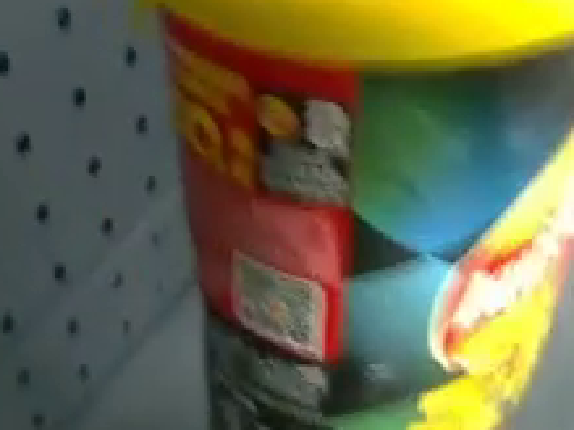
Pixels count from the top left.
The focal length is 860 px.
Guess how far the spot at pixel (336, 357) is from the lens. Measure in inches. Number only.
5.3
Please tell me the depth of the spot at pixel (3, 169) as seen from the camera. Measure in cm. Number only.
22.9
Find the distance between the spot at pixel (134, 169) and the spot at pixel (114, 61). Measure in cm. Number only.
4.1
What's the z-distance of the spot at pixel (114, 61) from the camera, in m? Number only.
0.261
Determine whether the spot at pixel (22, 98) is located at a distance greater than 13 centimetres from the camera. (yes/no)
yes
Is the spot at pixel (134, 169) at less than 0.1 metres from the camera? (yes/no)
no
